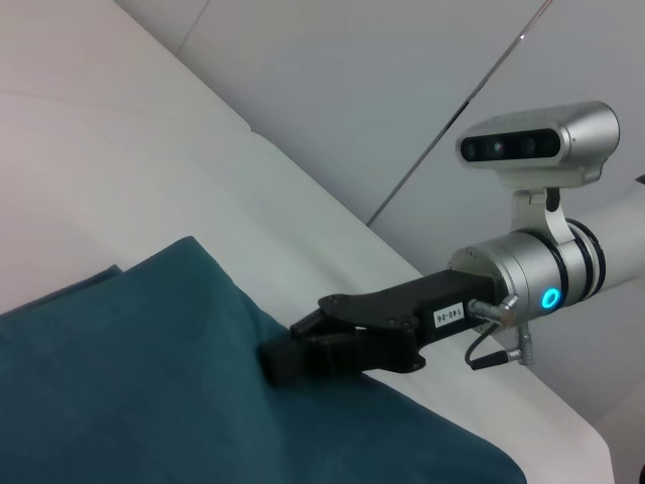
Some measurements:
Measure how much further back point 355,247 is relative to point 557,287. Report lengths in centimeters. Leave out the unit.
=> 29.4
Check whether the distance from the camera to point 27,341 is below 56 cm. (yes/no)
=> yes
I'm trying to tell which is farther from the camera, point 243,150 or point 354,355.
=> point 243,150
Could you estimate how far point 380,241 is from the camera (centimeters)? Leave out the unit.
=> 79.2
